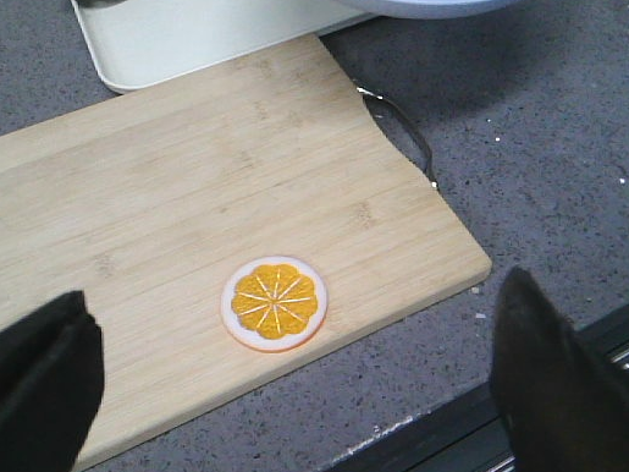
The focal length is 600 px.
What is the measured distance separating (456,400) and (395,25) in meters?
0.309

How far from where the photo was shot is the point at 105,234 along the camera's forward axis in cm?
36.3

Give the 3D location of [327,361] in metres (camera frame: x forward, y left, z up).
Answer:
(0.326, -0.007, -0.067)

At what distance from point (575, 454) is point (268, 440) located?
0.241 metres

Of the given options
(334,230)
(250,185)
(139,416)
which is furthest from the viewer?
(250,185)

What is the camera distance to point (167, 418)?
30.1 centimetres

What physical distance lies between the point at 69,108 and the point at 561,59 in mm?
373

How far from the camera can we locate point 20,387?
80 mm

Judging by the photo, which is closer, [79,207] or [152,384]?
[152,384]

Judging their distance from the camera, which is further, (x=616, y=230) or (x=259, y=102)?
(x=259, y=102)

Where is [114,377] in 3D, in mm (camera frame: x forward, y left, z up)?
(312, 103, -72)

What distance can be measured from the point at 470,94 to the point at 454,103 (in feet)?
0.049

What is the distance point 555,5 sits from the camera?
486 millimetres

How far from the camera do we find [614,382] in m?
0.077

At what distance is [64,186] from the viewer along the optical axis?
38.7 cm

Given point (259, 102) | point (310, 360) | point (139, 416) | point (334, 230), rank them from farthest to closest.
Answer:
point (259, 102) → point (334, 230) → point (310, 360) → point (139, 416)

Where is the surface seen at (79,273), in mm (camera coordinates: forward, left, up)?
(349, 136, -21)

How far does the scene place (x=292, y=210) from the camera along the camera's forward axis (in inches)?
14.41

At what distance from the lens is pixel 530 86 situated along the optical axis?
434 millimetres

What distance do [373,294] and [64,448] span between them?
25.0 centimetres

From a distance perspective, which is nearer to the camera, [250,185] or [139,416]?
[139,416]

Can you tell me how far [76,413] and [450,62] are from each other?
0.419m

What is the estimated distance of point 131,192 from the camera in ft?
1.249
